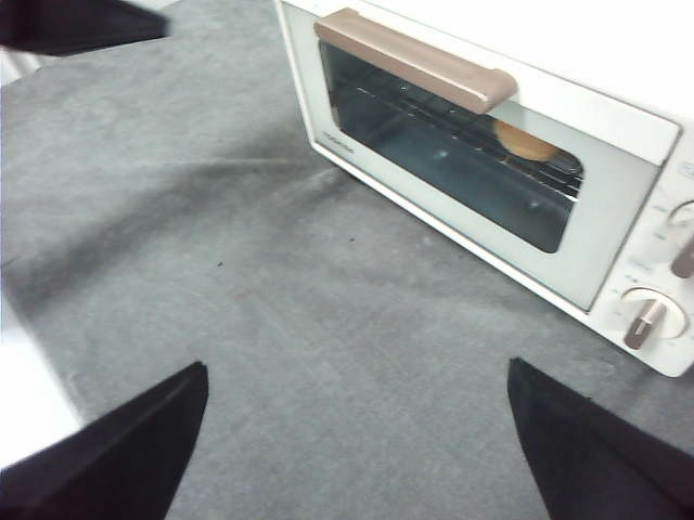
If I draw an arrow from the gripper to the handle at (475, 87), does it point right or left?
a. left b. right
b
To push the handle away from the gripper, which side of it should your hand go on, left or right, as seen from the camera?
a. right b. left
b
